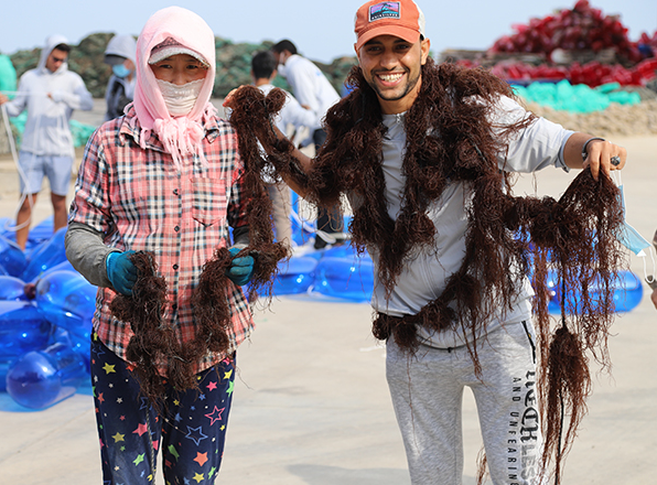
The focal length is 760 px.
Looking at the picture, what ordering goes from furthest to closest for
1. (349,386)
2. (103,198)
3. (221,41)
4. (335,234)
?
(221,41) > (335,234) > (349,386) > (103,198)

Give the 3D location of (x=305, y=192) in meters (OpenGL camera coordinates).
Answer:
(-0.07, 0.16, -2.49)

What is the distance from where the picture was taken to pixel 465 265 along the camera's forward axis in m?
2.35

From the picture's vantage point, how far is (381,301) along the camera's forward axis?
8.14ft

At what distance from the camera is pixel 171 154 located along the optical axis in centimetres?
224

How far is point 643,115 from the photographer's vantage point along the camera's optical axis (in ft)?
60.9

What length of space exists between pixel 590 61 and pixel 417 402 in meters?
27.4

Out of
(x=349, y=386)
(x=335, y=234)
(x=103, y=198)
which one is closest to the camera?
(x=103, y=198)

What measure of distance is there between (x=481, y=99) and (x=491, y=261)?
20.1 inches

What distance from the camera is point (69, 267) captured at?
209 inches

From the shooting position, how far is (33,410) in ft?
14.4

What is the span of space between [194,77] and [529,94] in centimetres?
1920

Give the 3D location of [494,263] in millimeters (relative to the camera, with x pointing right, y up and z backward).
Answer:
(501, -65, -2309)

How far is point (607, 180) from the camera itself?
216 cm

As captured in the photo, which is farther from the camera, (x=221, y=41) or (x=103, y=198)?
(x=221, y=41)

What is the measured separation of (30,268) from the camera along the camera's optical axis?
640cm

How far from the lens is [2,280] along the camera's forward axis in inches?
200

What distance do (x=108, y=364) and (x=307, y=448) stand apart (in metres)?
1.92

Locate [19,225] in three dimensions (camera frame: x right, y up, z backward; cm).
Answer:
(-330, 18, -810)

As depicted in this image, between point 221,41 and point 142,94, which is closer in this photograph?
point 142,94

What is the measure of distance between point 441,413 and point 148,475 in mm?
928

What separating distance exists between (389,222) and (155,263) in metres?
0.74

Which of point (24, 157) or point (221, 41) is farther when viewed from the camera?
point (221, 41)
